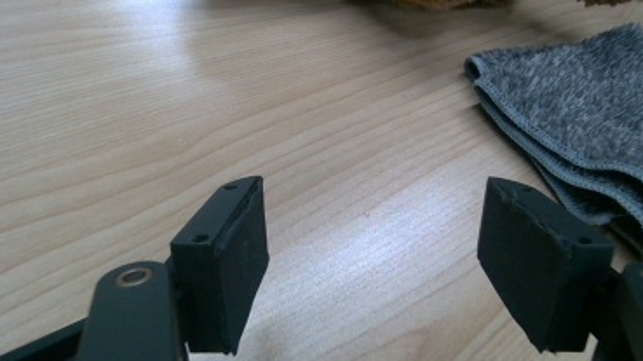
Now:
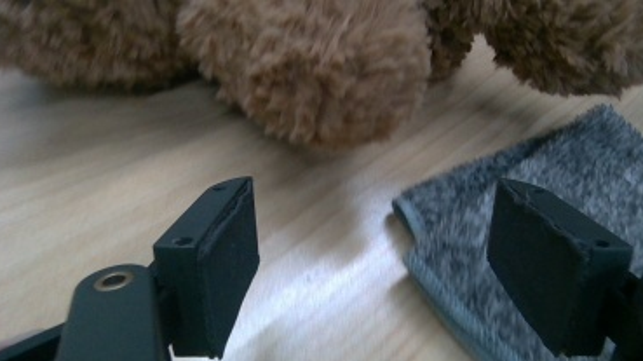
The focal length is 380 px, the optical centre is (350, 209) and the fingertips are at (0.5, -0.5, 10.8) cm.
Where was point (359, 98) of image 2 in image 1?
out of view
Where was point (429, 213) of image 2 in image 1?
[492, 65]
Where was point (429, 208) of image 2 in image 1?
[492, 62]
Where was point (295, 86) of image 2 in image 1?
out of view
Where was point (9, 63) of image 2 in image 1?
out of view
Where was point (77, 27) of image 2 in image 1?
out of view
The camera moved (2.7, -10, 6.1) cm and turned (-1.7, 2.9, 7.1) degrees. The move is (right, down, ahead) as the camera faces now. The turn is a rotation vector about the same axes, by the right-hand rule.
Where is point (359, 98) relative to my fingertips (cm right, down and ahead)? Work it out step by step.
Match in image 1: out of view, so can't triangulate
Depth by eye ≈ 13.6 cm
Right of the camera = (x - centre x) × depth / focal length = (359 - 350) × 13.6 / 380 = 0.3 cm
Down from the camera = (y - centre y) × depth / focal length = (98 - 209) × 13.6 / 380 = -4.0 cm
Offset = (right, down, depth) - fingertips = (0.3, -4.0, 13.6) - (0.5, -0.5, 10.8) = (-0.2, -3.5, 2.8) cm
Would closing now pinch that exact spot? no
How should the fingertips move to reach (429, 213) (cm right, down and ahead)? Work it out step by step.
Match in image 1: (492, 65)
Lens distortion: small
Corrected for the turn = (492, 65) rotated by (1.7, -2.9, -7.1) degrees = (453, 39)
Disparity in y = 39 - 213 = -174 px
Pixels from centre = 39 - 209 = -170 px
Depth = (focal length × move down - pixels from centre × move ahead) / disparity = (380 × (-10) - (-170) × 6.1) / (-174) = (-3800 - (-1037)) / (-174) = -2763 / (-174) = 15.9 cm
Right of the camera = (x - centre x) × depth / focal length = (429 - 350) × 15.9 / 380 = 3.3 cm
Down from the camera = (y - centre y) × depth / focal length = (213 - 209) × 15.9 / 380 = 0.2 cm
Offset = (right, down, depth) - fingertips = (3.3, 0.2, 15.9) - (0.5, -0.5, 10.8) = (2.8, 0.7, 5.1) cm
Would closing now pinch that exact spot? no
